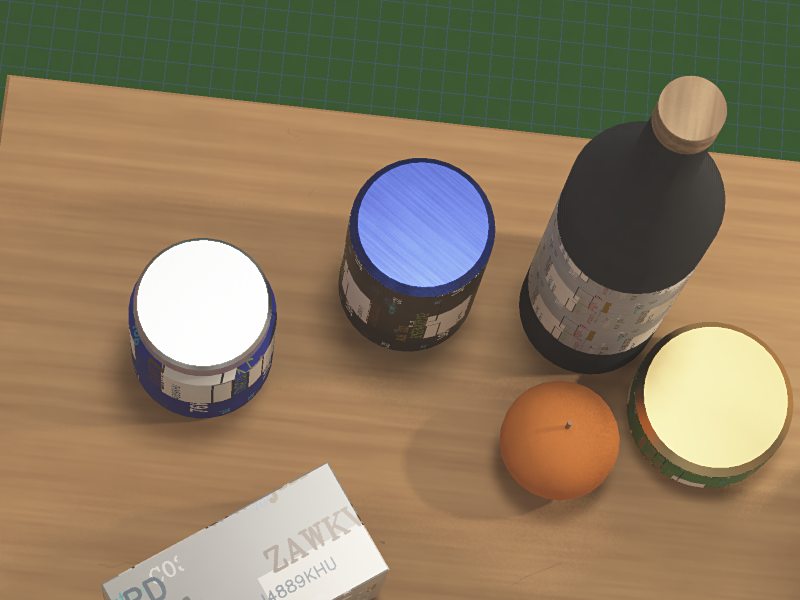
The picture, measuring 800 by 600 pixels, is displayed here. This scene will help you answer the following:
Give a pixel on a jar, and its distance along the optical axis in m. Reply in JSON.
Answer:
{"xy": [202, 328], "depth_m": 1.238}

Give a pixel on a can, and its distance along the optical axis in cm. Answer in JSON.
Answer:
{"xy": [709, 404], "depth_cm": 130.9}

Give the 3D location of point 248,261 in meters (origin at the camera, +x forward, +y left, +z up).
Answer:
(1.250, 0.076, 0.019)

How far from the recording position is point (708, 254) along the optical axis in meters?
1.37

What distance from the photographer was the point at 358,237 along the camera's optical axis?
1242 mm

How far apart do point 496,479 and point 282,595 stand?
15.6 centimetres

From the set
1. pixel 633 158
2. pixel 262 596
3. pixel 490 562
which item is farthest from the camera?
pixel 490 562

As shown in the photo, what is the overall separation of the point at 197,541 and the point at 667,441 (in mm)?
255

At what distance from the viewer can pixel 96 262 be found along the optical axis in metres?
1.34

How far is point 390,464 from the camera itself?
1322mm

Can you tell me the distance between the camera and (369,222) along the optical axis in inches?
49.00

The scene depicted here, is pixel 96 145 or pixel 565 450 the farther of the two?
pixel 96 145

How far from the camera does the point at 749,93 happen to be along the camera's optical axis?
7.316 feet

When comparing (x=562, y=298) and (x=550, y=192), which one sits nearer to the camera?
(x=562, y=298)

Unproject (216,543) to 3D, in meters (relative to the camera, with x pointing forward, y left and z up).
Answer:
(1.230, 0.091, -0.121)

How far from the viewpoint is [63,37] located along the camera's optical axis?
2.19 meters

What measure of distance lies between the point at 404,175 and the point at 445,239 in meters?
0.04

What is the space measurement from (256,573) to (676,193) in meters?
0.29

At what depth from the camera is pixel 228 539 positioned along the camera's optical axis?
1.23m
